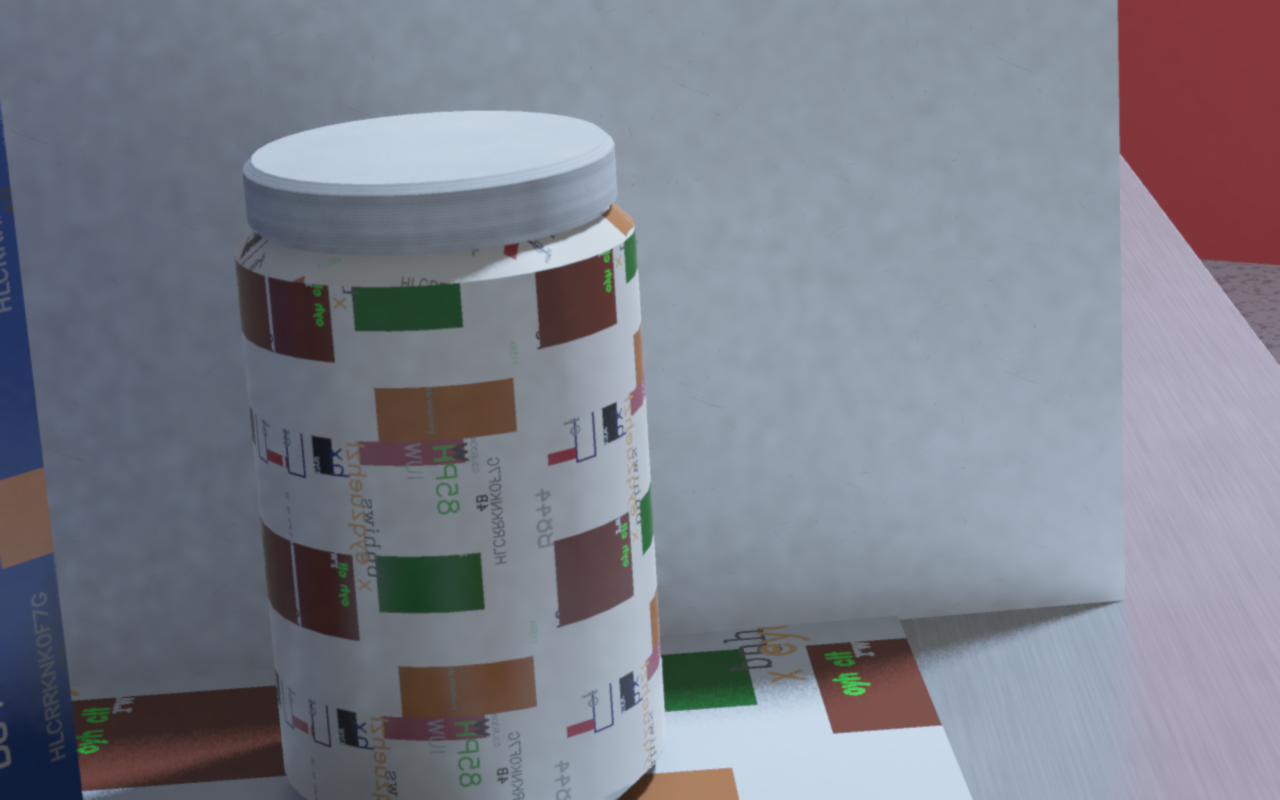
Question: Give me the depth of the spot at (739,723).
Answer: 69.6 centimeters

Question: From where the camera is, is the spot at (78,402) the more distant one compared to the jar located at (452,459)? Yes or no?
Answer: Yes

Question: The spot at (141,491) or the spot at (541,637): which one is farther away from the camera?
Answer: The spot at (141,491)

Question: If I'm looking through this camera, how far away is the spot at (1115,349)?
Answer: 74.4 centimeters

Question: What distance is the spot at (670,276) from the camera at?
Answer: 72.9 centimeters

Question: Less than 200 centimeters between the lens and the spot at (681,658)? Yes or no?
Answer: Yes

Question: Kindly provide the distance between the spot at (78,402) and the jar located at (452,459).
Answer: 14.9 centimeters

